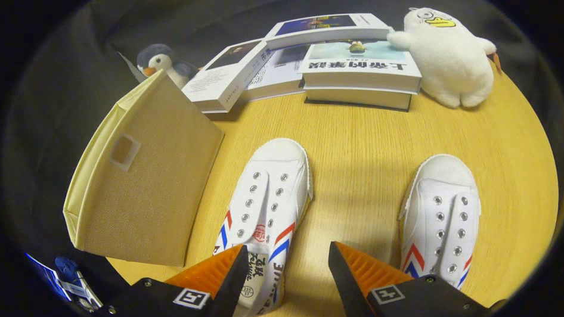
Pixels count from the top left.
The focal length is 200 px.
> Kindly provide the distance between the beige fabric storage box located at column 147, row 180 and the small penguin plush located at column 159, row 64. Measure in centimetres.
The distance is about 34.6 centimetres.
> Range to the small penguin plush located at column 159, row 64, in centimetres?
Roughly 33.9 centimetres from the viewpoint.
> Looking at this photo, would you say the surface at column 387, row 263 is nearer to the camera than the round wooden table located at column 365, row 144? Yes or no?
yes
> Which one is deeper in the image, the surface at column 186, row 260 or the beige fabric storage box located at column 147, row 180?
The surface at column 186, row 260.
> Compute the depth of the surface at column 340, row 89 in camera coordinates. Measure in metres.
0.245 metres or so.
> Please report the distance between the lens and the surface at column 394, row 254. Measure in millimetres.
Somewhere near 153 millimetres.
